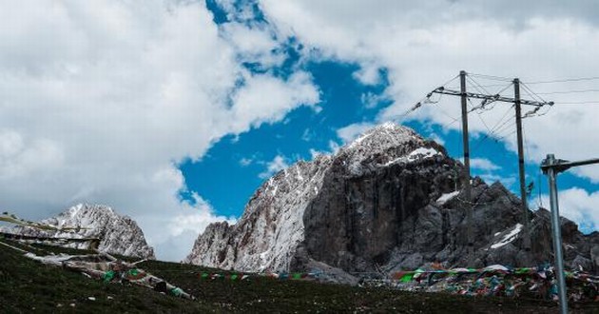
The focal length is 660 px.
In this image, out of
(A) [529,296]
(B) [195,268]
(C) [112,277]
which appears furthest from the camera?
(B) [195,268]

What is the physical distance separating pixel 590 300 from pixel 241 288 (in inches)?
904

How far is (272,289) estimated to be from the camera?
45156mm

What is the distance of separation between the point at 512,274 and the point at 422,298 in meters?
9.32

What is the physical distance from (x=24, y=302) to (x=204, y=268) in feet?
102

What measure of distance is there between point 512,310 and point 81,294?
25.5m

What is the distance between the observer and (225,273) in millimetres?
52625

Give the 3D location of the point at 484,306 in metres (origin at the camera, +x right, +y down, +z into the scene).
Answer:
(11.56, 9.36, 41.22)

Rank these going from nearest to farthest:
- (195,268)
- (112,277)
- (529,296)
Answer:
(112,277) → (529,296) → (195,268)

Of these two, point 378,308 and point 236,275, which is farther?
point 236,275

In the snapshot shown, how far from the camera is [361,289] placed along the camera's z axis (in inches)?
1832

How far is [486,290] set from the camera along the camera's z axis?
48.6 m

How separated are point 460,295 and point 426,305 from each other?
5127 millimetres

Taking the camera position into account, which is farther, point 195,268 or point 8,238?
point 195,268

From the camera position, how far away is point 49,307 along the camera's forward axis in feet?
88.2

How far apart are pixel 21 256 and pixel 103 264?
4.82 meters

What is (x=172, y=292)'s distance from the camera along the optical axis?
3788 centimetres

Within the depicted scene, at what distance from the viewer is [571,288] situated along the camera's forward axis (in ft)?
145

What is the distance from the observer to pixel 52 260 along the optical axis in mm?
38406

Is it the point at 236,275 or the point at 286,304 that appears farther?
the point at 236,275

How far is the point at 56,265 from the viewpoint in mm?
36656

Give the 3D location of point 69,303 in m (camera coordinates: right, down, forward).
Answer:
(-9.78, 6.22, 28.09)

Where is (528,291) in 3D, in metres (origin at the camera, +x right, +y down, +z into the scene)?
(15.43, 9.08, 44.50)
